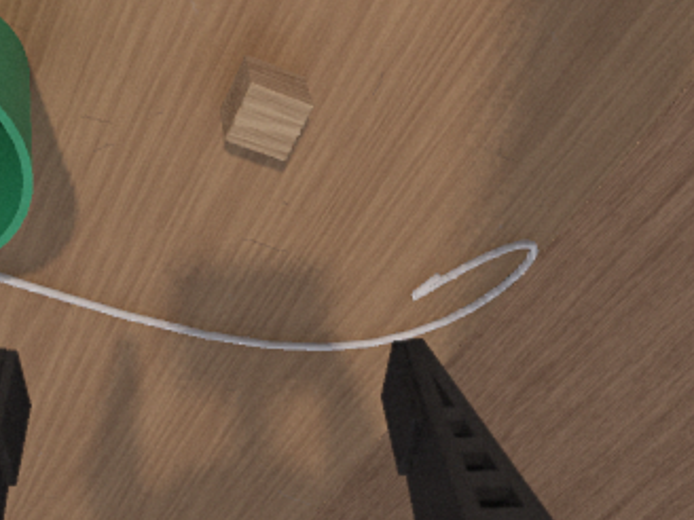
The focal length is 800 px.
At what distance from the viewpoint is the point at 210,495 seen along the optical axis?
46.9cm

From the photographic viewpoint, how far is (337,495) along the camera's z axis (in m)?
1.978

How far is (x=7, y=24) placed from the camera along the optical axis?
0.281 meters

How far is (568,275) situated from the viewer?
65.51 inches

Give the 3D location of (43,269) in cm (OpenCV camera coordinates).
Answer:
(-13.9, 0.5, 35.0)

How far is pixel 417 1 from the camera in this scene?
1.016 feet

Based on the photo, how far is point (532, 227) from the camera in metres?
0.388

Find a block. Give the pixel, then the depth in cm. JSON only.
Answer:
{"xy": [265, 108], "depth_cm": 29.3}

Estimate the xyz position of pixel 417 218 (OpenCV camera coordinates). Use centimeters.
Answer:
(3.1, -1.9, 37.3)

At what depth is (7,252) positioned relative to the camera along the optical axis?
0.341m

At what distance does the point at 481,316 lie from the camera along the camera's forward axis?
0.417 m
